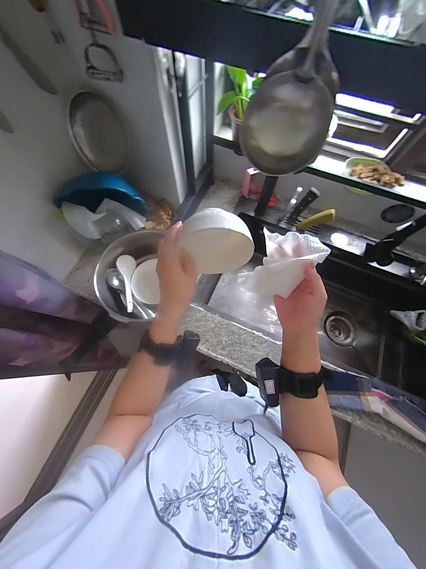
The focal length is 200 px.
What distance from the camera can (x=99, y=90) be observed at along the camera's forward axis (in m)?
0.39

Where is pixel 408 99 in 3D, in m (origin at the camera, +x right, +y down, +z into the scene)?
(0.513, -0.486, 0.523)

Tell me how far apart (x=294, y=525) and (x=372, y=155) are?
859 millimetres

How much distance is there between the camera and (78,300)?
1.665ft

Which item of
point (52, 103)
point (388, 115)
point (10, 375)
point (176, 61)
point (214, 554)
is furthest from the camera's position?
point (388, 115)

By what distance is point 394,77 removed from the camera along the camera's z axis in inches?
20.54

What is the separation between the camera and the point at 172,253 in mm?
306

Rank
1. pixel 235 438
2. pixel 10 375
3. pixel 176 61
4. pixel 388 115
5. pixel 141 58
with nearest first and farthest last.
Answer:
pixel 235 438 → pixel 176 61 → pixel 141 58 → pixel 10 375 → pixel 388 115

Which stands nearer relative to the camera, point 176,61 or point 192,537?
point 192,537

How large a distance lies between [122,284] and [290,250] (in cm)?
40.8

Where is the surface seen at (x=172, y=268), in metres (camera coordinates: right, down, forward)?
(-0.063, -0.025, 0.310)

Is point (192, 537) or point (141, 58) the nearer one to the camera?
point (192, 537)

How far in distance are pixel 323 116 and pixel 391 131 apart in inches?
23.32

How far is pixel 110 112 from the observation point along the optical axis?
1.388 ft

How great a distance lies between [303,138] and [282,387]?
338 millimetres

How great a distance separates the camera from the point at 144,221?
0.62 metres

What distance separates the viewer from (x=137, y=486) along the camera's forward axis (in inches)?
7.10

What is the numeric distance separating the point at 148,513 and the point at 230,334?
0.40 meters

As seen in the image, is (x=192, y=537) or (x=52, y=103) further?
(x=52, y=103)

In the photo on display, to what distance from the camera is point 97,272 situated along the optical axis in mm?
465

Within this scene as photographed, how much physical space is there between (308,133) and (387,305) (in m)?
0.92

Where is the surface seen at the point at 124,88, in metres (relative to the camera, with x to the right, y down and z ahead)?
(-0.168, -0.371, 0.378)

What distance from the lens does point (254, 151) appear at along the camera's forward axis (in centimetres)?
23.4
